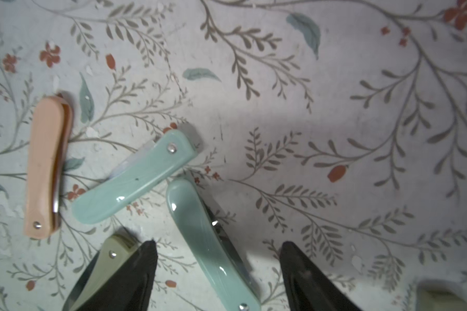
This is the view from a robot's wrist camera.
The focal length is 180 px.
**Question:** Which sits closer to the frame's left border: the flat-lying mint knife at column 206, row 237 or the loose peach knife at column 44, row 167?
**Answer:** the loose peach knife

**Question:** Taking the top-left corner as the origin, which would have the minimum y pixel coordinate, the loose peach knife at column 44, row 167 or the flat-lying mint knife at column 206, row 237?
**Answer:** the loose peach knife

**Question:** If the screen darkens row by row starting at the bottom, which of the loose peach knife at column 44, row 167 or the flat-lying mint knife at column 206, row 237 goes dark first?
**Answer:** the flat-lying mint knife

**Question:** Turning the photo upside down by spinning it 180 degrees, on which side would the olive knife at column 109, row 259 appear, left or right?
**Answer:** right

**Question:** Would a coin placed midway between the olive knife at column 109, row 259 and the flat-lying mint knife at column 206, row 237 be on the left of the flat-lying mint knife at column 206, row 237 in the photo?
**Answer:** yes

